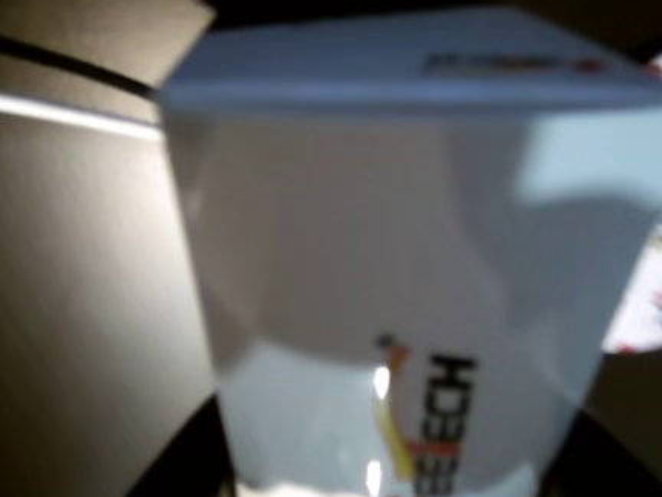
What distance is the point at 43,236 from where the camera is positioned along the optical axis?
5.52 inches

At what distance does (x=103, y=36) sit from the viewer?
4.72 inches

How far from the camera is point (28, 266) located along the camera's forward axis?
0.14m

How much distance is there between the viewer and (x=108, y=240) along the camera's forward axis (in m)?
0.14

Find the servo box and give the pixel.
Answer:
(419,333)

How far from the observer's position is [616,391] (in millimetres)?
226

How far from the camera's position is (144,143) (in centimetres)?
13.0

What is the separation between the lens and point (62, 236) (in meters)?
0.14

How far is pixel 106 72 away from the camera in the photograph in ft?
0.40
